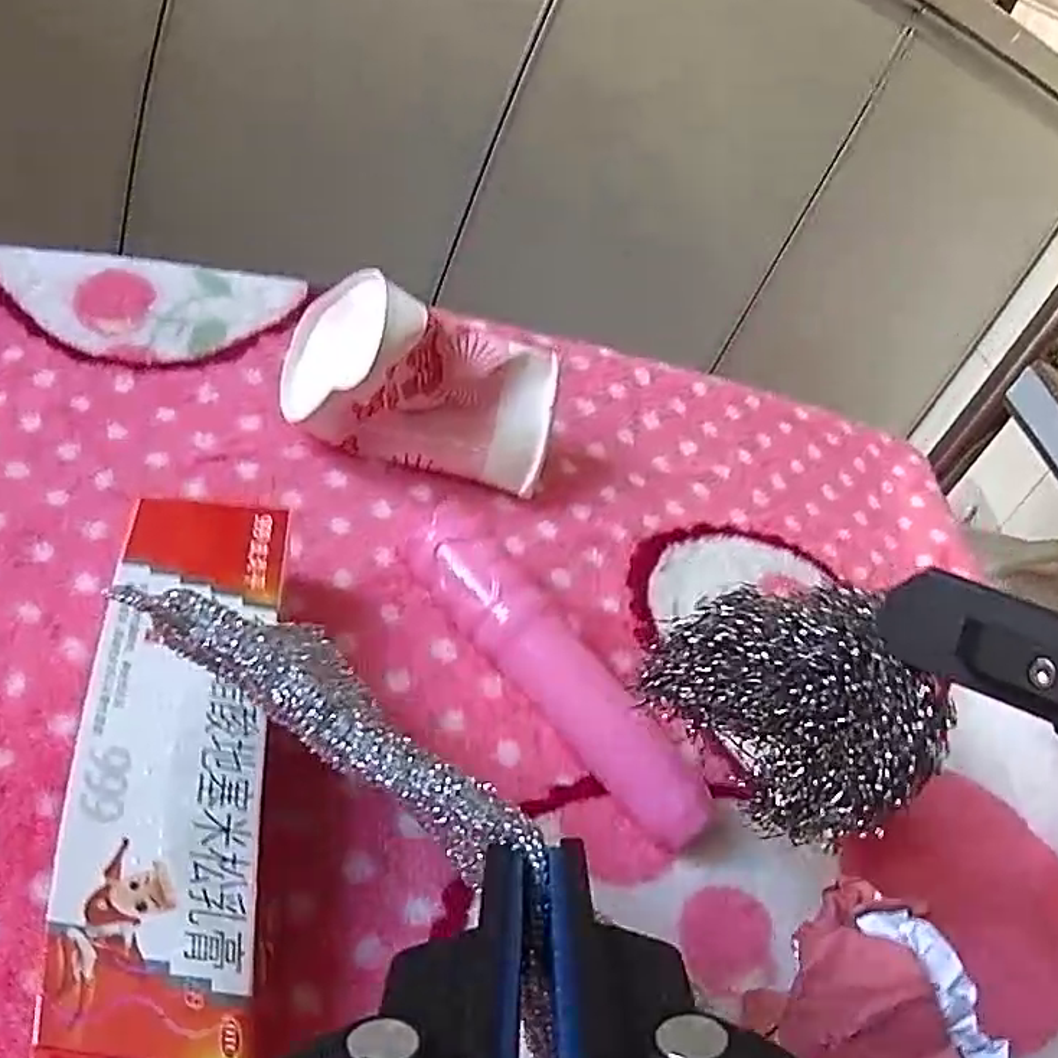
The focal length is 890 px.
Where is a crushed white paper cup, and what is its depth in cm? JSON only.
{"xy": [395, 381], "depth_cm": 26.0}
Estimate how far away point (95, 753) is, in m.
0.161
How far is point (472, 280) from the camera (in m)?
1.033
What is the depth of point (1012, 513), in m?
1.118
